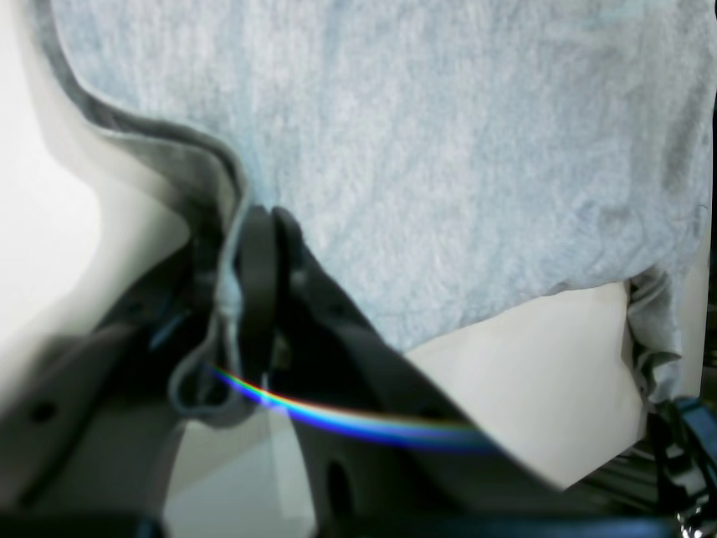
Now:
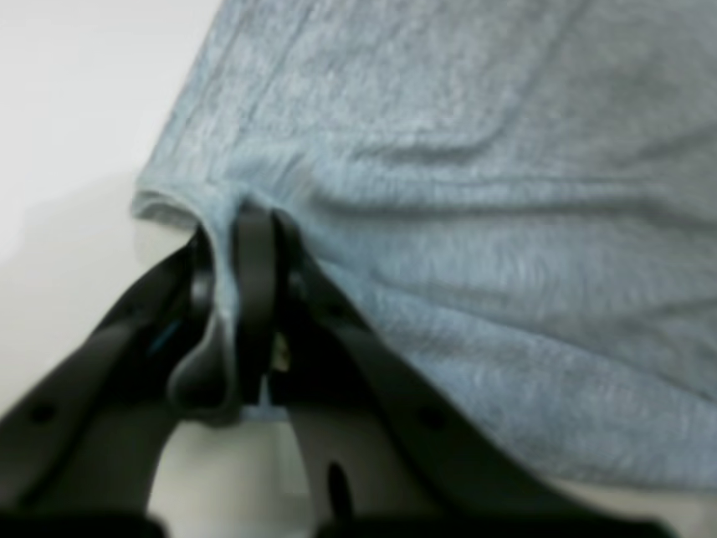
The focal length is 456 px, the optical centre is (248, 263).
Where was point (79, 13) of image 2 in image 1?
out of view
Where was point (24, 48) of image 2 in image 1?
out of view
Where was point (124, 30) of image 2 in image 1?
out of view
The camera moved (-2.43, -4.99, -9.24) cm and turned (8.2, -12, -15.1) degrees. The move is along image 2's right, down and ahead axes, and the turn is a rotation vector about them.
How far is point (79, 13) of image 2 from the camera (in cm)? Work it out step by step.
Match in image 1: out of view, so can't triangulate
Depth ≈ 13.7 cm
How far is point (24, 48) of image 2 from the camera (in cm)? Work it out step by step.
Match in image 1: out of view, so can't triangulate
Depth ≈ 13.3 cm
